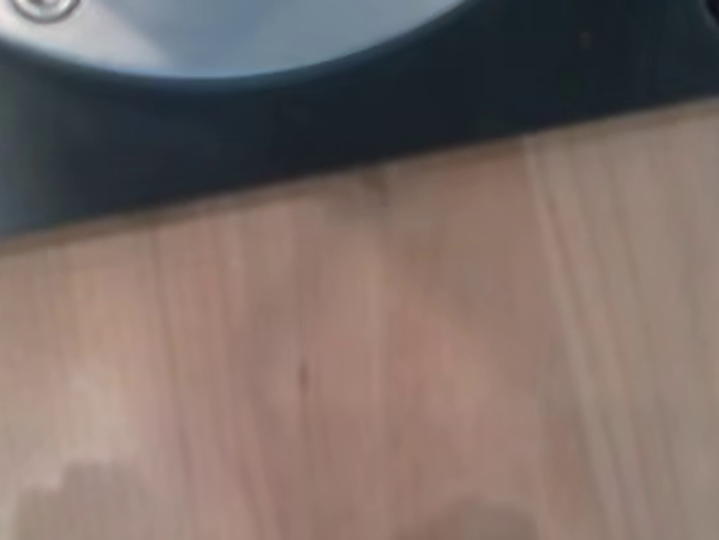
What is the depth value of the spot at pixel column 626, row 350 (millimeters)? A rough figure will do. ~178 mm
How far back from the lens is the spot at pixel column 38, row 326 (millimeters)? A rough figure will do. ~175 mm
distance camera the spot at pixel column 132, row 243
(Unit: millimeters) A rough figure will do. ~176 mm
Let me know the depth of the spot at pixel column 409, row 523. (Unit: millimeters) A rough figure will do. ~176 mm
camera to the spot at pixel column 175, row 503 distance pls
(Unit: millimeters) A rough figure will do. ~175 mm
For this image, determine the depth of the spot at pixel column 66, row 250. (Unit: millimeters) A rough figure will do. ~176 mm
